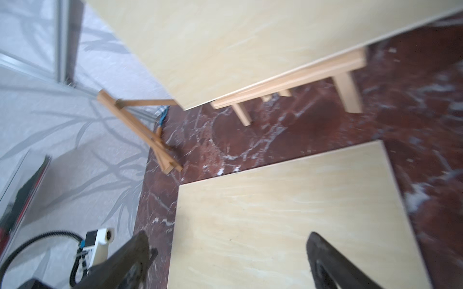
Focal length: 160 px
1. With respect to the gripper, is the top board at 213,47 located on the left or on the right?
Left.
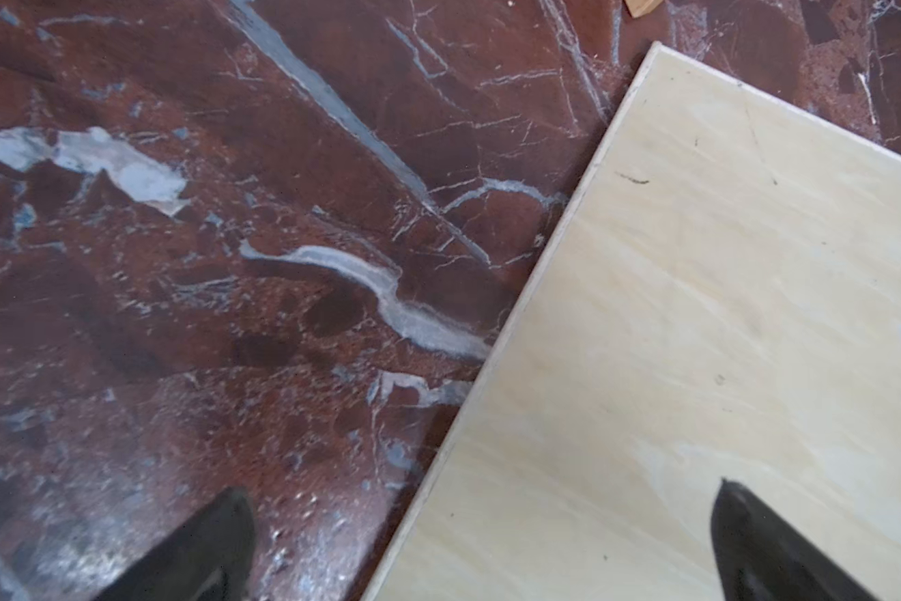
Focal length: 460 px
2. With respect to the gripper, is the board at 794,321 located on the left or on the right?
Right.
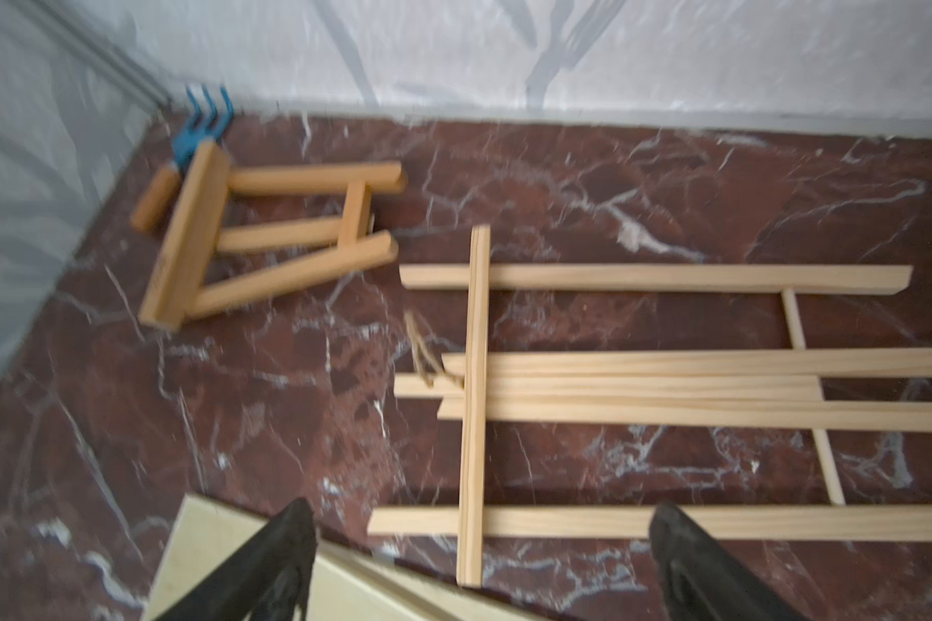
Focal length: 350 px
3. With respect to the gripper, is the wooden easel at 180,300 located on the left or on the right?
Left.
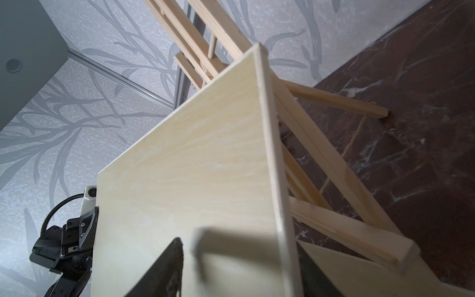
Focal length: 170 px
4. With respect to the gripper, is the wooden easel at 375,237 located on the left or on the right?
Right.
